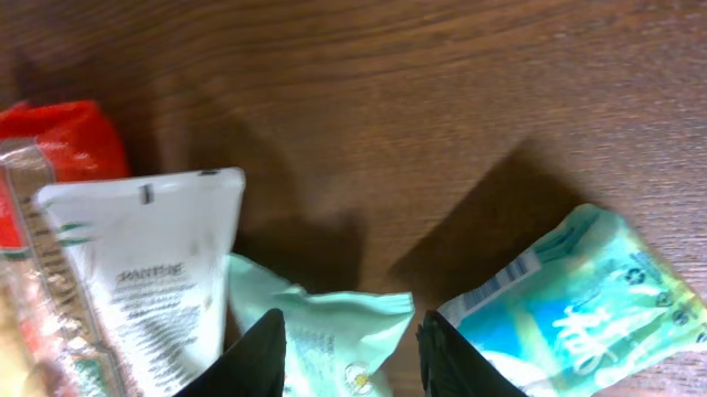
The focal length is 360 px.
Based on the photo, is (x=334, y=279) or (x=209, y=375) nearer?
(x=209, y=375)

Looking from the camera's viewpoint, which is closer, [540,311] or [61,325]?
[540,311]

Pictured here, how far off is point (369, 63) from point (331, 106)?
2.3 cm

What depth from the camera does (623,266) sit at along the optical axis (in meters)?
0.100

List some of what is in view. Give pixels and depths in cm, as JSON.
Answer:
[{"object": "table", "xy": [386, 88], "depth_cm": 14.0}, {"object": "teal packet", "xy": [580, 302], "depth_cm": 10.4}, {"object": "mint packet", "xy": [320, 314], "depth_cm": 13.0}]

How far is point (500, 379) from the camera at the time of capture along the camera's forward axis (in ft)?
0.198

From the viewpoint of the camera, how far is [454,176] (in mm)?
140

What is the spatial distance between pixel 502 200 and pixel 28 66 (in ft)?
0.799

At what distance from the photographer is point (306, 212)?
162 mm

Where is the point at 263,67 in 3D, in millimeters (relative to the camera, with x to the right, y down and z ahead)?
(-37, -55, 152)

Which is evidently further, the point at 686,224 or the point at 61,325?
the point at 61,325

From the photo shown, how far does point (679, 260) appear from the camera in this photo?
0.125 metres

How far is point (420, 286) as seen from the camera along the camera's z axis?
154 millimetres

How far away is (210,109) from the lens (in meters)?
0.163

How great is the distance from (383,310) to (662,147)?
109mm

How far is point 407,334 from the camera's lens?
0.530 feet

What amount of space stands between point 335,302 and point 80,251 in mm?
98

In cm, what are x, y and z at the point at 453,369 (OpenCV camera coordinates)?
(1.8, 3.1, 6.4)
